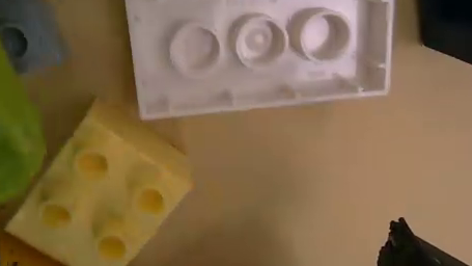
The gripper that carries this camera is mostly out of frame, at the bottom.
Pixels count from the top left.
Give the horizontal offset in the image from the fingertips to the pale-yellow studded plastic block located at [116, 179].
Left by 1.7 cm.
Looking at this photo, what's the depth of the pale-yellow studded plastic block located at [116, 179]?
10.2 cm.
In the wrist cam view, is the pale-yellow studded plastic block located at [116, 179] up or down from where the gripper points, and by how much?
Up by 1.1 cm.
